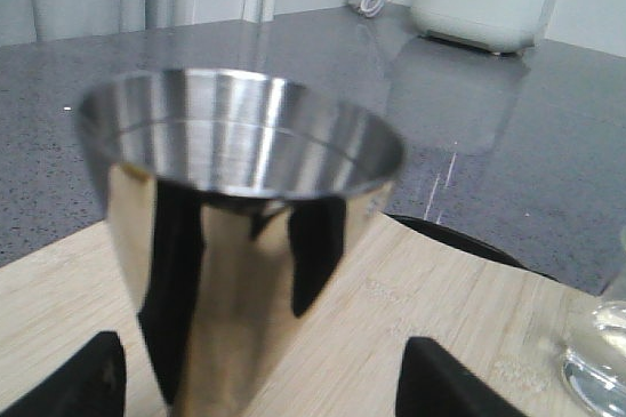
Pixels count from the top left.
### The steel jigger at (233,271): how far above or below the gripper axis, as the wrist camera sees it?
Up: 1.6 in.

